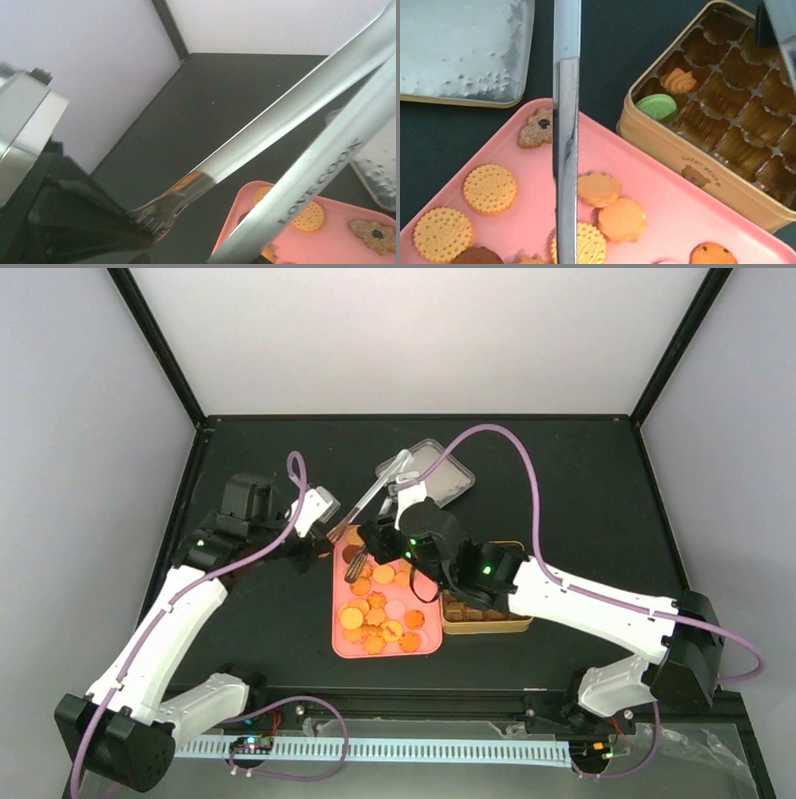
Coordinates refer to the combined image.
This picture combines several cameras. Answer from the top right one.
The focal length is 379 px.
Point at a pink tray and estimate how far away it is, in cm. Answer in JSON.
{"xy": [674, 233], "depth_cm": 33.7}
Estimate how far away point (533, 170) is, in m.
0.35
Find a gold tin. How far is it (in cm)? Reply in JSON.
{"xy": [722, 175], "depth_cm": 31.7}
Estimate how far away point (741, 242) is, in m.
0.34
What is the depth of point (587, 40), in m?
0.43
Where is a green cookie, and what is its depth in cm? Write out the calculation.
Pixel: (657, 105)
Edge pixels: (650, 95), (663, 119)
Apparent size = √((663 − 650)² + (119 − 95)²) = 27 px
Physical size ≈ 2.5 cm
Depth = focal length × physical size ÷ apparent size = 379 × 2.5 ÷ 27 = 35.1 cm
